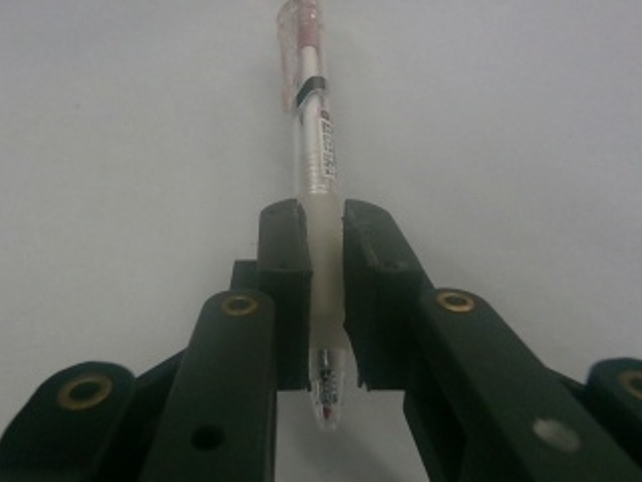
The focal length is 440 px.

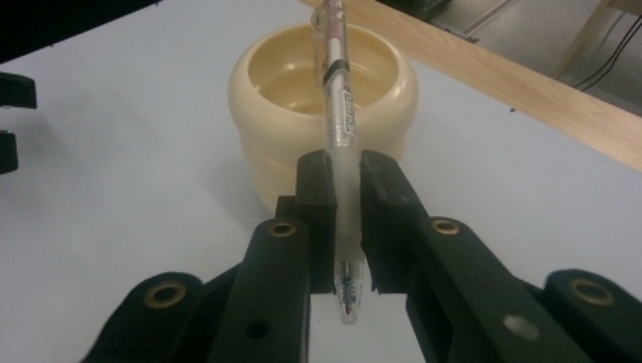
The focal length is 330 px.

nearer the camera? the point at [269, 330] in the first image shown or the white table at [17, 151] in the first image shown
The point at [269, 330] in the first image shown.
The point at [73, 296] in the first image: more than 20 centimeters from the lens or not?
No.
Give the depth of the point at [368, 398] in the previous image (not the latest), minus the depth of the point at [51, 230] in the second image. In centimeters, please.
-11.8 centimeters.
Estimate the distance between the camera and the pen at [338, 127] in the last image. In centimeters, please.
10.9 centimeters.
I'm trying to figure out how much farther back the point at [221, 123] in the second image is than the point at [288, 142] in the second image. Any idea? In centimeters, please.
13.2 centimeters.
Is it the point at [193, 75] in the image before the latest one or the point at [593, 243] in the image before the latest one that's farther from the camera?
The point at [193, 75] in the image before the latest one.
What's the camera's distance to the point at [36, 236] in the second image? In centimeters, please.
22.3 centimeters.
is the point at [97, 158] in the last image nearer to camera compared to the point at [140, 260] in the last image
No.
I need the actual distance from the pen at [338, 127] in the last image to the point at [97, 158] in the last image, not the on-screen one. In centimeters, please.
24.1 centimeters.
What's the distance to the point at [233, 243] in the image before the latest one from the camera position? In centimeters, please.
13.3 centimeters.
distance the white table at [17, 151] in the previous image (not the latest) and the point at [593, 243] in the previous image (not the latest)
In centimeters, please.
19.3 centimeters.
